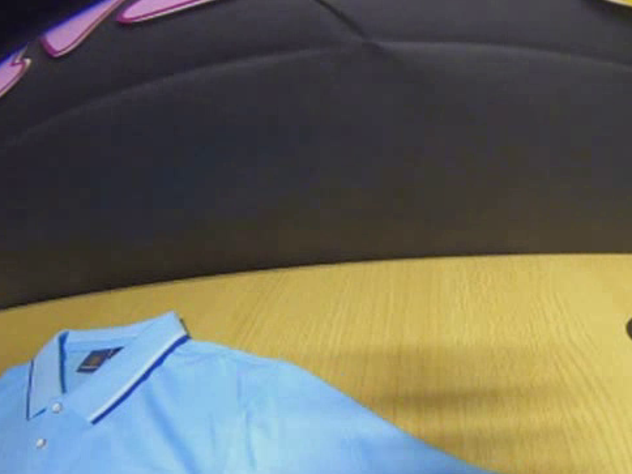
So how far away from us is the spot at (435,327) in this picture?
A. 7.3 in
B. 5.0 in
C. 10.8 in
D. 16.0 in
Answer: C.
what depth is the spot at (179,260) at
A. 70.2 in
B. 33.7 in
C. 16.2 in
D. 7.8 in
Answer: C.
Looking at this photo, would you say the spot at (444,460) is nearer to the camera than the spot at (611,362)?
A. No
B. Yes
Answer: B.
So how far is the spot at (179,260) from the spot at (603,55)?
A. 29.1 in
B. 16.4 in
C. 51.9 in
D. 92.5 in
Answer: B.
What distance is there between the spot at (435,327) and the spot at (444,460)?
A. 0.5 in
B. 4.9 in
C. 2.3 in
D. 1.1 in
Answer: B.
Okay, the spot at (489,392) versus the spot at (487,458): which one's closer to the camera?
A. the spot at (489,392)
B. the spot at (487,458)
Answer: B.
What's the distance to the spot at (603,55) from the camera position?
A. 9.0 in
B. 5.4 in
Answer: A.
